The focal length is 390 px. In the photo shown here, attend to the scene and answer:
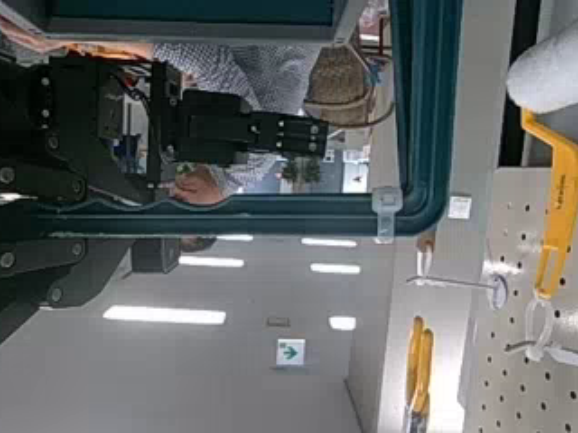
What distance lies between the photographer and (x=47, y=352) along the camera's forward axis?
3.122 metres

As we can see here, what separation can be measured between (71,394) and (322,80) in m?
2.933

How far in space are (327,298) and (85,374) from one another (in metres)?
1.991

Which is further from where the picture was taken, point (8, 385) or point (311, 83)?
point (8, 385)

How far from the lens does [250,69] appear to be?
1.071 meters

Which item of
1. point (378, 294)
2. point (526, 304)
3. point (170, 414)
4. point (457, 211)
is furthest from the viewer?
point (170, 414)

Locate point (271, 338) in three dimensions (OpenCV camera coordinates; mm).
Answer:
(-137, 989, 3164)

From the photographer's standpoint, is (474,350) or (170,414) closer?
(474,350)

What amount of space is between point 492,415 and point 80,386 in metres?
3.325

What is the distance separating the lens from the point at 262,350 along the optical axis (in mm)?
3114

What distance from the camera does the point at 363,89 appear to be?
1.567 m

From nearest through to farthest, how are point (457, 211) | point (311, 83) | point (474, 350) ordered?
point (474, 350), point (311, 83), point (457, 211)

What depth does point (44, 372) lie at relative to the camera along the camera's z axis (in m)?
3.044

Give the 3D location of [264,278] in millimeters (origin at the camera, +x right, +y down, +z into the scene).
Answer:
(-211, 547, 3441)

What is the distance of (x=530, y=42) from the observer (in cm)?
41.6

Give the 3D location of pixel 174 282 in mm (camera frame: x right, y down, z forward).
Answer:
(-997, 577, 3439)

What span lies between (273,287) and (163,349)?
100.8 centimetres

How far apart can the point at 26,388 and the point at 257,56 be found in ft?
10.547

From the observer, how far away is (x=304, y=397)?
2.924 m

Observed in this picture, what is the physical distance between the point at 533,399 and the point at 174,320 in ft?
10.495

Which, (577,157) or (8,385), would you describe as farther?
(8,385)

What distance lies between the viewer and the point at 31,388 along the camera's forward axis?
2.986 m

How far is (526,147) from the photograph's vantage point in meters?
0.422
